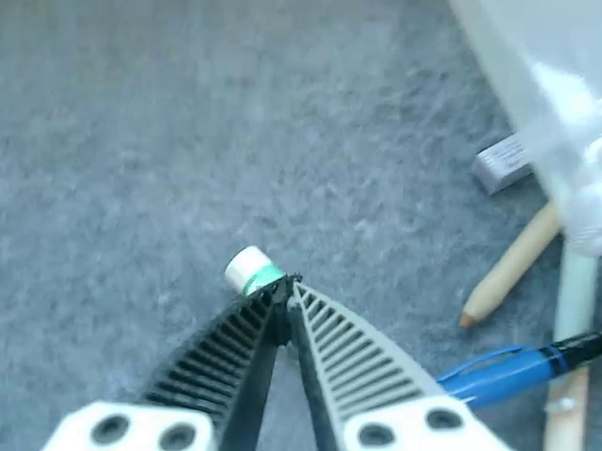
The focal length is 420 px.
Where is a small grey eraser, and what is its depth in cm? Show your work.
Location: (501, 163)
Edges: (478, 178), (525, 151)
Size in the image = √((525 − 478)² + (178 − 151)²) = 54 px
Real size ≈ 2.6 cm
Depth = focal length × real size ÷ size in the image = 420 × 2.6 ÷ 54 = 20.2 cm
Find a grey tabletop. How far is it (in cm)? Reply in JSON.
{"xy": [142, 142], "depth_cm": 23.1}
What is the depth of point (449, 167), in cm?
20.7
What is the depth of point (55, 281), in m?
0.209
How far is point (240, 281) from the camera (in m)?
0.193
